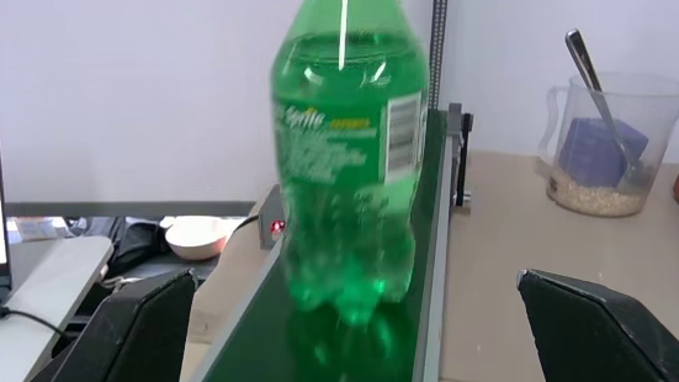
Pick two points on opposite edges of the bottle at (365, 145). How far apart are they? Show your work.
Physical size: about 6.1 cm
Endpoints: (275, 145), (423, 145)
Size in pixels = 423 - 275 = 148 px
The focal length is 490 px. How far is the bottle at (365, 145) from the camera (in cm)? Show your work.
Distance from the camera = focal length * physical size / size in pixels = 490 * 6.1 / 148 = 20.2 cm
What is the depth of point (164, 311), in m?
0.084
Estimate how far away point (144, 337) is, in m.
0.075
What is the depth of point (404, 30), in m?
0.183
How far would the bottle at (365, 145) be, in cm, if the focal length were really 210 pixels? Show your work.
Distance from the camera = focal length * physical size / size in pixels = 210 * 6.1 / 148 = 8.7 cm
